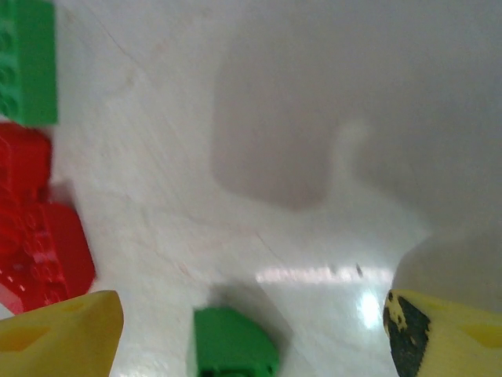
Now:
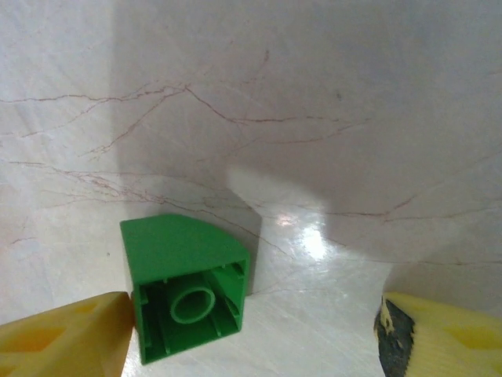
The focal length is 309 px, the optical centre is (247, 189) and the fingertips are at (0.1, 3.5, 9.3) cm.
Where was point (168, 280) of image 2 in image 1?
[220, 371]
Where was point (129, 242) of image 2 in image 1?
[198, 331]
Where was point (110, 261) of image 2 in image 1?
[178, 324]
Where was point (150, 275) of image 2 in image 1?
[210, 364]
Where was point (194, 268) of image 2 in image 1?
[238, 365]
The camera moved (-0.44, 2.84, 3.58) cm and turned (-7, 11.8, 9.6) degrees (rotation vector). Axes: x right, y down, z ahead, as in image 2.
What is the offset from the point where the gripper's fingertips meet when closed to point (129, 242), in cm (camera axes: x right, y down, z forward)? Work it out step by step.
Match in image 1: (198, 331)
Lens distortion: small
With the camera's turn undone = (198, 331) rotated by (7, -11.8, -9.6) degrees = (156, 304)
Disparity in y = 304 - 242 = 62 px
Pixels from centre = 304 - 189 = 115 px
Depth = (focal length · move down - pixels from centre · move ahead) / disparity = (309 · 2.84 - 115 · 3.58) / 62 = (877.56 - 411.7) / 62 = 465.86 / 62 = 7.5 cm
Right of the camera = (x - centre x) · depth / focal length = (129 - 247) · 7.5 / 309 = -2.9 cm
Down from the camera = (y - centre y) · depth / focal length = (242 - 189) · 7.5 / 309 = 1.3 cm
From the fingertips = (right, down, depth) - fingertips = (-2.9, 1.3, 7.5) - (0.1, 3.5, 9.3) = (-3.0, -2.2, -1.8) cm
Between the fingers? no
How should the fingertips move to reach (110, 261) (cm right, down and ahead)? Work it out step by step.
Match in image 1: (178, 324)
Lens distortion: small
With the camera's turn undone = (178, 324) rotated by (7, -11.8, -9.6) degrees = (134, 303)
Disparity in y = 303 - 261 = 42 px
Pixels from centre = 303 - 189 = 114 px
Depth = (focal length · move down - pixels from centre · move ahead) / disparity = (309 · 2.84 - 114 · 3.58) / 42 = (877.56 - 408.12) / 42 = 469.44 / 42 = 11.2 cm
Right of the camera = (x - centre x) · depth / focal length = (110 - 247) · 11.2 / 309 = -5.0 cm
Down from the camera = (y - centre y) · depth / focal length = (261 - 189) · 11.2 / 309 = 2.6 cm
From the fingertips = (right, down, depth) - fingertips = (-5.0, 2.6, 11.2) - (0.1, 3.5, 9.3) = (-5.1, -0.9, 1.9) cm
Between the fingers? no
